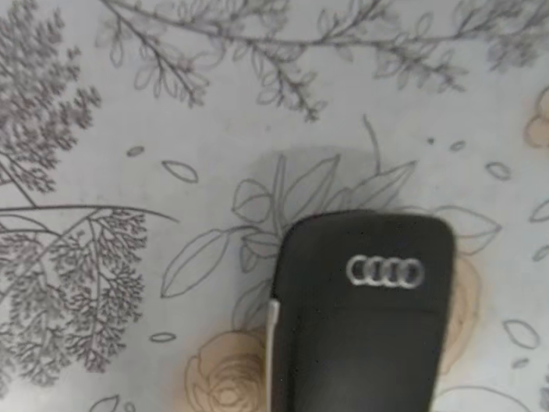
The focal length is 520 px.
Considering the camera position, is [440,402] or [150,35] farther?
[440,402]

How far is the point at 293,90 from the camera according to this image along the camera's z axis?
130 mm

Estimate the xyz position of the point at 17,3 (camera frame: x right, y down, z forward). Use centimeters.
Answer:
(-5.7, -4.3, 11.2)

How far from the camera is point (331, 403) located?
116mm

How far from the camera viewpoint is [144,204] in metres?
0.12

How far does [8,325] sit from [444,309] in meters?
0.10

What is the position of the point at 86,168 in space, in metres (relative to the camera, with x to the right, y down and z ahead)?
(-0.043, -0.008, 0.117)

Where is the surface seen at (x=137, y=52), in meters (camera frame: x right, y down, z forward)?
(-0.031, -0.032, 0.120)

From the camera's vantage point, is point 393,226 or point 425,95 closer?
point 393,226

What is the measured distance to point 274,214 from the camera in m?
0.13

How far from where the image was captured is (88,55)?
11.7 centimetres

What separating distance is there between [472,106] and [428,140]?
0.01 m

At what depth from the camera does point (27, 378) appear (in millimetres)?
114

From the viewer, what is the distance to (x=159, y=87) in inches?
4.79

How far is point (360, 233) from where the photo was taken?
0.12m

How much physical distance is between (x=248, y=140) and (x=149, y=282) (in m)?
0.04

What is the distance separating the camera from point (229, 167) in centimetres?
12.7

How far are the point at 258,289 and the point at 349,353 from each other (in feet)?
0.08

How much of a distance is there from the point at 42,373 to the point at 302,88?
8.7cm

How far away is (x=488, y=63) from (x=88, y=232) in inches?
3.82

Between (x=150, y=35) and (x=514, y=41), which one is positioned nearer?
(x=150, y=35)
